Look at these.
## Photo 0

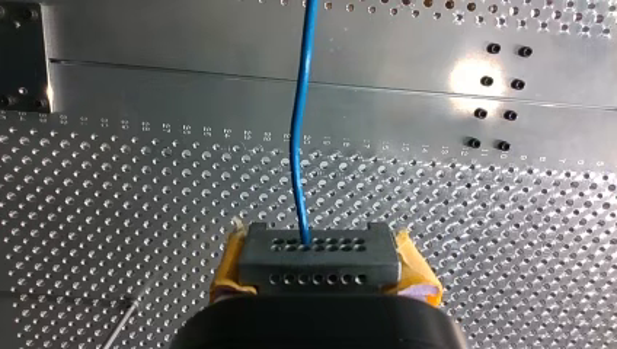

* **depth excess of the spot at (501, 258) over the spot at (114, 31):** 7.4 cm
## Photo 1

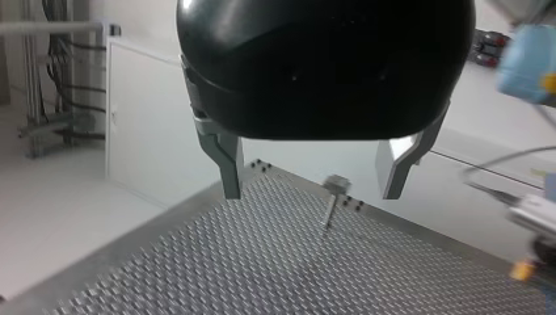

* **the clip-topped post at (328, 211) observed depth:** 77.0 cm
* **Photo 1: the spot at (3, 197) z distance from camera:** 181.5 cm
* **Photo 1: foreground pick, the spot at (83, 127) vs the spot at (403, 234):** The spot at (403, 234)
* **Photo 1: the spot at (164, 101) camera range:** 168.2 cm
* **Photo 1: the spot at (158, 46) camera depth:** 174.4 cm
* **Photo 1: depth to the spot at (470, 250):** 81.8 cm
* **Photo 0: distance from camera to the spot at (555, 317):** 50.5 cm
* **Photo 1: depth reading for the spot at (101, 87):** 214.3 cm
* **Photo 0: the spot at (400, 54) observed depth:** 41.3 cm
